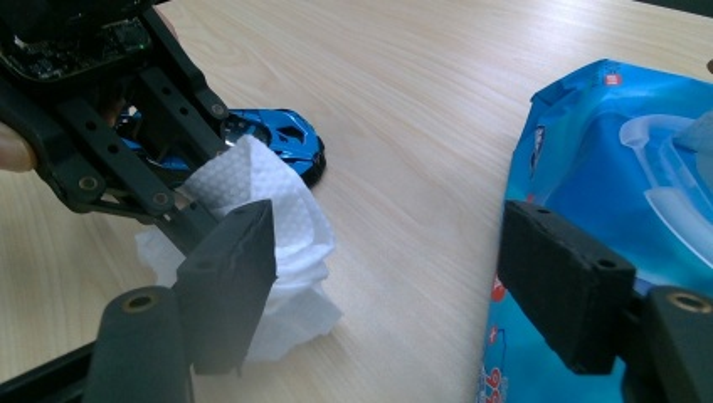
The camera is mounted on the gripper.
Need the farther of the surface at (389, 287) and the pack @ (607, 160) from the camera.
Answer:
The surface at (389, 287)
From where this photo was taken, how far away is the wipe @ (298, 229)? Measure in centimetres.
Answer:
About 14.4 cm
From the camera's point of view, is the surface at (335, 17) more than 98 cm away? (Y/N)
Answer:
N
Could you estimate how far the surface at (606, 46) is from the camera? Measure in centimetres.
Answer:
About 31.6 cm
How much distance separates the camera from the surface at (557, 358)? Measure in centimetres.
Answer:
About 10.2 cm
The surface at (69, 52) closer than 9 cm to the lens? (Y/N)
Answer:
N
What is the depth value of the surface at (515, 96)? Measure in centimetres.
Answer:
About 27.7 cm
Now find how far the wipe @ (298, 229) is from the pack @ (607, 160). Measure in centimetres.
Answer:
About 11.2 cm
